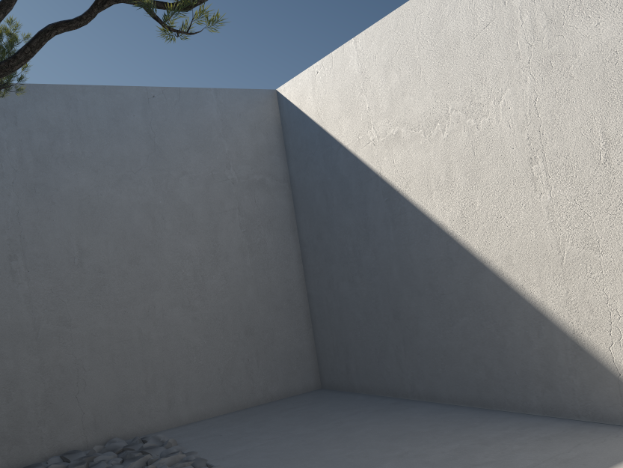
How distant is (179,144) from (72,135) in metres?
0.85

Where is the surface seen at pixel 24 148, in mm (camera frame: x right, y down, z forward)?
(-2109, -624, 4930)

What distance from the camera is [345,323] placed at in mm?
5512

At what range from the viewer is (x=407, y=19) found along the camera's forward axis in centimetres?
454

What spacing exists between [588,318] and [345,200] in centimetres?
232

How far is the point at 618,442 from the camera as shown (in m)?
3.16

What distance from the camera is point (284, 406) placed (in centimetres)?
535

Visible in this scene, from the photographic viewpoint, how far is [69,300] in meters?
4.94

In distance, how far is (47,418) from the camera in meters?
4.75

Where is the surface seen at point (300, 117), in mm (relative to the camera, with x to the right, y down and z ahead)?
(-97, -1014, 5809)

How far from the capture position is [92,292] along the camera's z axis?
5035 millimetres

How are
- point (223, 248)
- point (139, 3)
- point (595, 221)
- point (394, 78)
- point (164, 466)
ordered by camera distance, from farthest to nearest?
point (223, 248) > point (394, 78) > point (164, 466) > point (595, 221) > point (139, 3)

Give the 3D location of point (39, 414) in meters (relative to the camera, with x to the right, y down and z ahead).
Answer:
(-1.95, 1.29, 4.73)

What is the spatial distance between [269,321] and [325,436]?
1.76 m

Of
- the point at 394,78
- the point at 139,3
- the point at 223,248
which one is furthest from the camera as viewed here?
the point at 223,248

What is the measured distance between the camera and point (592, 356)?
3.53 meters

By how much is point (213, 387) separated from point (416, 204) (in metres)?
2.28

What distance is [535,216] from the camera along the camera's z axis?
3.77 metres

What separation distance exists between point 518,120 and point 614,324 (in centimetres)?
126

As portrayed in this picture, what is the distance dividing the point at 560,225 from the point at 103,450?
3389mm

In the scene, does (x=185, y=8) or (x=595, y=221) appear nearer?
(x=185, y=8)

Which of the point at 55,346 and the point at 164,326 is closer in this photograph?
the point at 55,346

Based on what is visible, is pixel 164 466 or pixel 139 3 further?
pixel 164 466
